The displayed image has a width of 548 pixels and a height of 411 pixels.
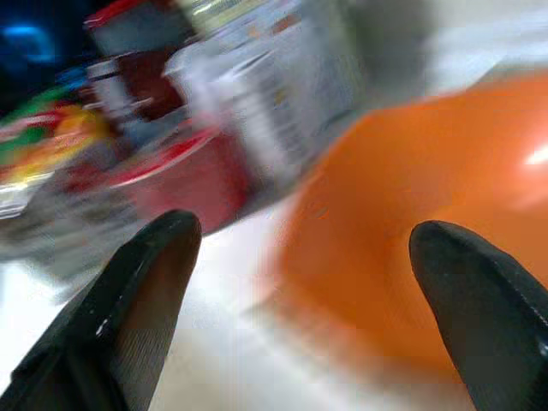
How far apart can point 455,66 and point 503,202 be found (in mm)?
239

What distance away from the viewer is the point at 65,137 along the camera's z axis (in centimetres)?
34.5

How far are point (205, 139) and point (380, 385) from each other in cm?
22.7

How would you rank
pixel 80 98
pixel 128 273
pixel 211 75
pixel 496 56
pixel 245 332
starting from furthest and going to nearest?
pixel 80 98 > pixel 496 56 > pixel 211 75 > pixel 245 332 > pixel 128 273

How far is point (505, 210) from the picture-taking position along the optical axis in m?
0.199

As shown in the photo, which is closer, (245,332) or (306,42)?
(245,332)

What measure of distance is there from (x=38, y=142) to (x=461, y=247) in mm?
420

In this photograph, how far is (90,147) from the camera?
0.337 metres

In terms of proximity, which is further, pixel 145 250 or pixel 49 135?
pixel 49 135

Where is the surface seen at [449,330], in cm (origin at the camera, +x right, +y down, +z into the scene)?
(4.2, 3.0, 8.3)

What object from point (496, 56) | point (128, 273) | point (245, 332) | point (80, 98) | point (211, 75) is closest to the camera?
point (128, 273)

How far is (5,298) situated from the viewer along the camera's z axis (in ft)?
1.346

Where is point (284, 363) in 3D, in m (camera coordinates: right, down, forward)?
(0.005, 0.085, 0.186)

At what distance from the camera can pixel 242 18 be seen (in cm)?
35.8

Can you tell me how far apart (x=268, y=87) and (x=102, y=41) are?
0.276 metres

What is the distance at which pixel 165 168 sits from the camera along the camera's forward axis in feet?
0.950

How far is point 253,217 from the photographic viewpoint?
0.321m

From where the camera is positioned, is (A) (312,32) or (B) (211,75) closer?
(B) (211,75)

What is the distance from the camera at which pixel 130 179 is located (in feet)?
0.965

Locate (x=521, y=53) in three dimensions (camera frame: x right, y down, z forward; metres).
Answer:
(0.231, -0.143, 0.322)

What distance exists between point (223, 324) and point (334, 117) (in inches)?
10.65

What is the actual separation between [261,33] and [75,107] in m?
0.215

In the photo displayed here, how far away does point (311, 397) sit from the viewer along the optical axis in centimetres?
16.5
